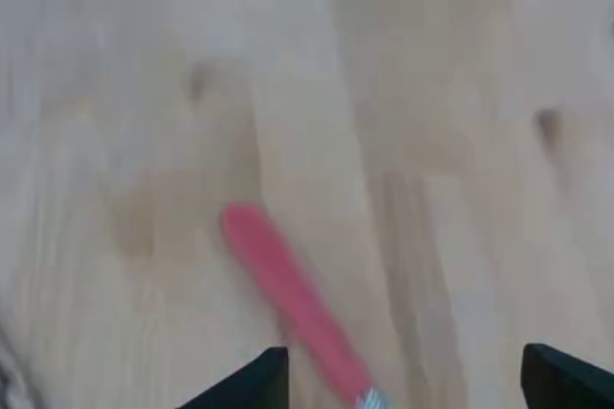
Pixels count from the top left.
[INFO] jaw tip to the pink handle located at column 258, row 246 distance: 4.5 in
